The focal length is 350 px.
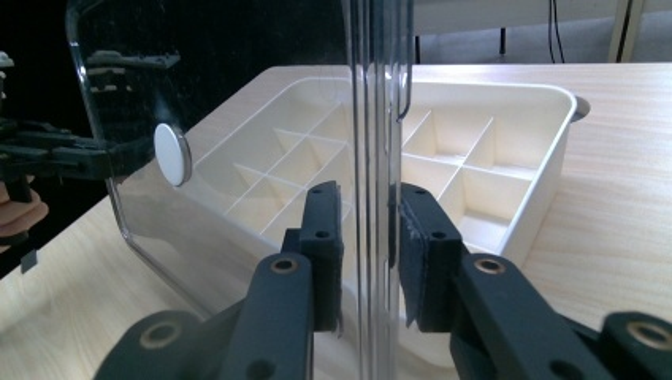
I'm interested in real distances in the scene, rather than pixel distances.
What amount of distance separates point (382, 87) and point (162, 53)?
18.4cm

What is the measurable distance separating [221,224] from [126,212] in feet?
0.516

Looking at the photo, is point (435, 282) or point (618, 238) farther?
point (618, 238)

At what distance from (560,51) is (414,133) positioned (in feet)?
4.921

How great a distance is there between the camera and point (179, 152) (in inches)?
8.93

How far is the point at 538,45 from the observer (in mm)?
1501

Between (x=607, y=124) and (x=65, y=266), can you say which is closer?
(x=607, y=124)

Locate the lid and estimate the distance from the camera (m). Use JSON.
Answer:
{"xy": [373, 119], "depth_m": 0.076}

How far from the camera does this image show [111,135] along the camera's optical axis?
28.2 centimetres

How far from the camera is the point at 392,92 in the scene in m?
0.075

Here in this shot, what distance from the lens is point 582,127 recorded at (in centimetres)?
30.5

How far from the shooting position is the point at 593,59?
1321mm

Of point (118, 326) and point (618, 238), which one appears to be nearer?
point (618, 238)

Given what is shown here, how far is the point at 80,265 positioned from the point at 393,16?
1.685ft

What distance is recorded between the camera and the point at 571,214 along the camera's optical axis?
0.250 meters

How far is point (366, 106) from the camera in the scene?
75mm

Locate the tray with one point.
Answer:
(539, 159)

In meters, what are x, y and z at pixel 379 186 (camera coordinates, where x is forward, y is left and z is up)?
(0.080, -0.010, 0.001)

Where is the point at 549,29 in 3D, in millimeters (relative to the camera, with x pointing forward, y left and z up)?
(1538, -962, 723)
